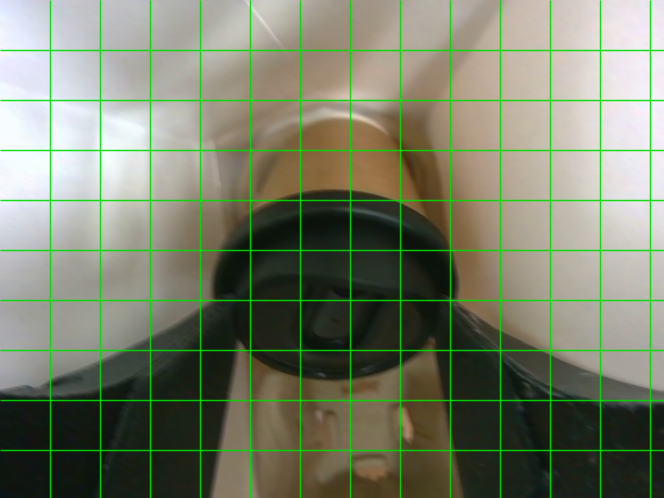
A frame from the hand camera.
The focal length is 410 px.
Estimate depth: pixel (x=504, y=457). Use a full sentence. Relative to the camera, pixel (x=504, y=457) sits at a depth of 8.3 centimetres.
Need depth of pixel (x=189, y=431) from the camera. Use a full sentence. The z-distance from the camera to pixel (x=189, y=431) is 9.7 centimetres.
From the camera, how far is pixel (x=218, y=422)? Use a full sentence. Pixel (x=218, y=422) appears at a camera distance of 12.0 centimetres.
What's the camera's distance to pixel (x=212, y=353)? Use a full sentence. Pixel (x=212, y=353) has a depth from the camera of 11.3 centimetres.
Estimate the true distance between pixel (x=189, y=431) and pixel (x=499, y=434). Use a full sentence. The actual distance between pixel (x=189, y=431) and pixel (x=499, y=434) is close to 7.1 centimetres.
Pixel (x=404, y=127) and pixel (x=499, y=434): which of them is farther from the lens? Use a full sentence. Out of pixel (x=404, y=127) and pixel (x=499, y=434), the one further from the camera is pixel (x=404, y=127).
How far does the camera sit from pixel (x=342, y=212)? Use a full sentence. Pixel (x=342, y=212) is at a depth of 12.3 centimetres.
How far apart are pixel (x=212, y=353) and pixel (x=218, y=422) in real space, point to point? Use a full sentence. From pixel (x=212, y=353) to pixel (x=218, y=422) it is 2.3 centimetres.
